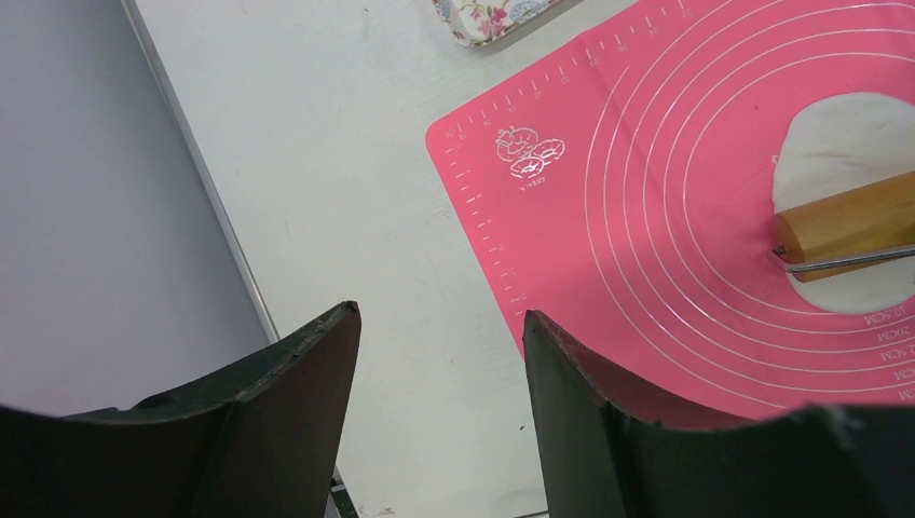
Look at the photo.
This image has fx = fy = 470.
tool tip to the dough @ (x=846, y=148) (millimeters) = 262
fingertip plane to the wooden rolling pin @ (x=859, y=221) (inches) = 3
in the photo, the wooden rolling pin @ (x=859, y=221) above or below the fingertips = above
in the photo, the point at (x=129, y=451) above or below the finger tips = below
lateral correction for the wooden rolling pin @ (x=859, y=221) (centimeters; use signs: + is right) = 21
